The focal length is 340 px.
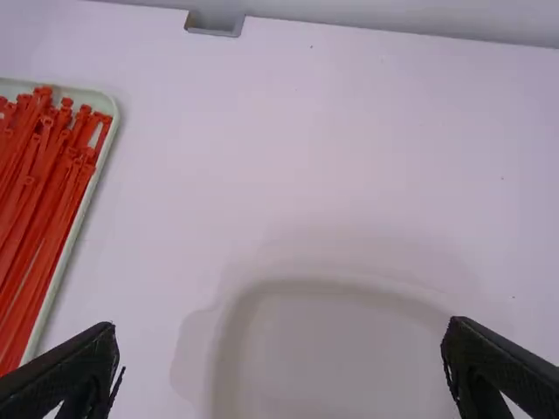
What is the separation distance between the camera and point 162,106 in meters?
0.348

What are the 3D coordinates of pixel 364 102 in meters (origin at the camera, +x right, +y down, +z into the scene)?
(0.084, -0.111, 0.341)

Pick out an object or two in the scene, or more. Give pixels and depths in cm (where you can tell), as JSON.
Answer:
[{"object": "white dish", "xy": [336, 345], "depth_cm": 27.0}, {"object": "cable ties", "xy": [44, 191]}]

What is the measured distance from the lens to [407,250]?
293 mm

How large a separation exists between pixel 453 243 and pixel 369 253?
2.88 inches

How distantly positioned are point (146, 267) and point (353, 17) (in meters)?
0.340

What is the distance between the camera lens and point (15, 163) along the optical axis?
32.2 cm

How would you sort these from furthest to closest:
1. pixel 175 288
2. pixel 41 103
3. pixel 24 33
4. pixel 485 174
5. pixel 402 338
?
pixel 24 33 → pixel 41 103 → pixel 485 174 → pixel 175 288 → pixel 402 338

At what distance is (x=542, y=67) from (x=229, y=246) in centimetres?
36.2

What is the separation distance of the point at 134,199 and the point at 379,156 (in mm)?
232

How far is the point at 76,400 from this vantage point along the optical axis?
0.266 ft

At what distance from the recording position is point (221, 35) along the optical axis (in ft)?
1.224

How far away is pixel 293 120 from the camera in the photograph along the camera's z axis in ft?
1.106

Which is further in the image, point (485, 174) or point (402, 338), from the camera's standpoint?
point (485, 174)

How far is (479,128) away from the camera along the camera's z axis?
32.6 centimetres

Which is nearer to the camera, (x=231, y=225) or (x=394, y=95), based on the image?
(x=231, y=225)

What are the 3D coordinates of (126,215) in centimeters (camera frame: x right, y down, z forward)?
(-14.2, 0.2, 31.3)

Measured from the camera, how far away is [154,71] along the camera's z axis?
0.363 metres
